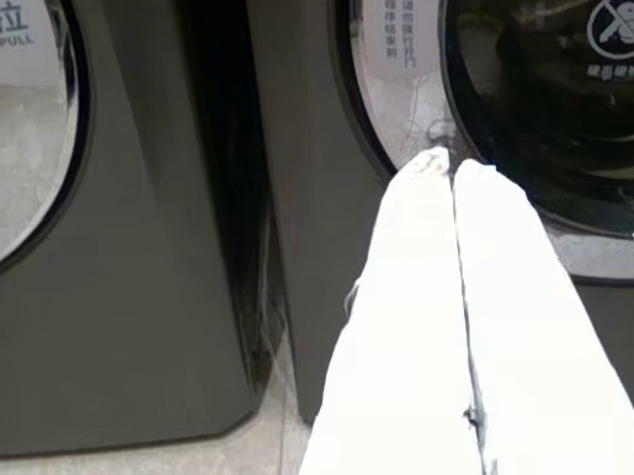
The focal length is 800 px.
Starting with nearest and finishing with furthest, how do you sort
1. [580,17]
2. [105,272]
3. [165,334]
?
[580,17] < [105,272] < [165,334]

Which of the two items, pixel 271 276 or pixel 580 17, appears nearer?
pixel 580 17

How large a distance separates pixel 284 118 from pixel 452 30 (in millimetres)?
149

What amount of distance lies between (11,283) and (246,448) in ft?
1.197

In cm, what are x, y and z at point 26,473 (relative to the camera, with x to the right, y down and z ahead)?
(-33.6, 27.4, 96.8)

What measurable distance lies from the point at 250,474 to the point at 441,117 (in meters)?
0.538

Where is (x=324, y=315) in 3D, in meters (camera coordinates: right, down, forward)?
(0.009, 0.076, 0.800)

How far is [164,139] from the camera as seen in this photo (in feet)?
2.169

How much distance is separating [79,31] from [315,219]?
24.3cm

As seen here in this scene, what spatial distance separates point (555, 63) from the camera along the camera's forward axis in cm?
58.5

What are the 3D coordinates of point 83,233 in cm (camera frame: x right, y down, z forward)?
(-19.9, -0.4, 71.1)

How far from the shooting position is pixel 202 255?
0.768 m

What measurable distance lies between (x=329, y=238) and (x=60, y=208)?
22.5 cm

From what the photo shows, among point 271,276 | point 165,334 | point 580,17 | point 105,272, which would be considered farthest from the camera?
point 271,276

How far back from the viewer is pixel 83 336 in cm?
81.3

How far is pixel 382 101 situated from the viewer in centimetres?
59.5

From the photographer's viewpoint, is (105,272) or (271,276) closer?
(105,272)

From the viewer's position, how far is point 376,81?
58.5 centimetres

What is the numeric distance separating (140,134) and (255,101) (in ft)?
0.464

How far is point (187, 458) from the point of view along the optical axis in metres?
0.972

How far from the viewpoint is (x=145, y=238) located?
72.3cm

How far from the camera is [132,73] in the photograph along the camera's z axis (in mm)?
609
